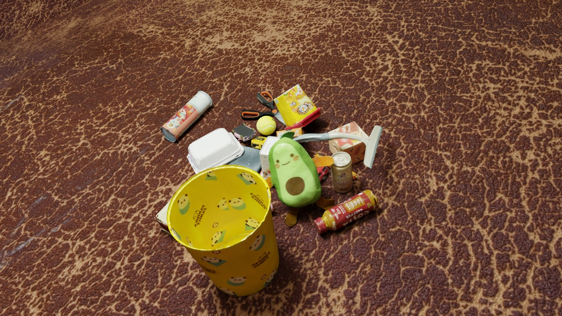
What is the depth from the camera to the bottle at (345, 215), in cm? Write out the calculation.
Edges: (316, 229), (377, 197)
Real span parallel to the image plane ≈ 18.1 cm
Apparent span = √((377 - 316)² + (229 - 197)²) = 69 px
Focal length ≈ 400 px
Depth = focal length × real span / apparent span = 400 × 18.1 / 69 = 104.9 cm
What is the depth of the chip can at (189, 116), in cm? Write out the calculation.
Edges: (164, 137), (208, 94)
Real span parallel to the image plane ≈ 22.2 cm
Apparent span = √((208 - 164)² + (137 - 94)²) = 62 px
Depth = focal length × real span / apparent span = 400 × 22.2 / 62 = 143.2 cm
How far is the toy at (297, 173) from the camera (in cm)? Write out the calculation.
Edges: (291, 131), (291, 226)
Real span parallel to the image plane ≈ 25.5 cm
Apparent span = 226 - 131 = 95 px
Depth = focal length × real span / apparent span = 400 × 25.5 / 95 = 107.4 cm
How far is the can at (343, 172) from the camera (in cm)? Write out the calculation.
Edges: (340, 151), (343, 193)
Real span parallel to the image plane ≈ 11.7 cm
Apparent span = √((343 - 340)² + (193 - 151)²) = 42 px
Depth = focal length × real span / apparent span = 400 × 11.7 / 42 = 111.4 cm
